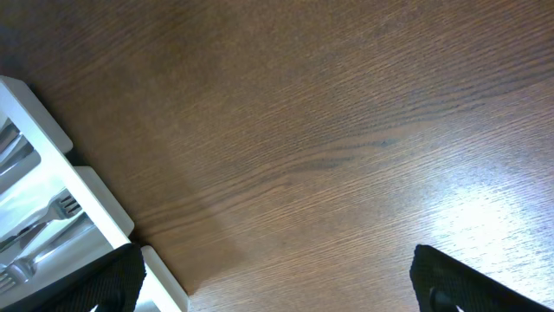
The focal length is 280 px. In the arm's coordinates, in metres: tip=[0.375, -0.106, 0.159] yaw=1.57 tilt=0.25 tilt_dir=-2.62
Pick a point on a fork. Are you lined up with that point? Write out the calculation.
Fork: pixel (16, 274)
Spot straight below the gripper: (298, 154)
Gap right in the image ≈ -0.333 m
Gap up in the image ≈ -0.157 m
Image right, in the arm's axes = (cos(yaw), sin(yaw)) = (cos(1.57), sin(1.57)) = (0.001, 1.000)
Image up, in the arm's axes = (-sin(yaw), cos(yaw)) = (-1.000, 0.001)
Move = gap right × image right + gap up × image up = -0.333 × (0.001, 1.000) + (-0.157) × (-1.000, 0.001) = (0.157, -0.333) m
Goal = tip + move = (0.375, -0.106) + (0.157, -0.333) = (0.532, -0.439) m
Distance to move = √(0.157² + (-0.333)²) = 0.368 m
Lined up (within 0.02 m)? 0.368 ≥ 0.02, so no
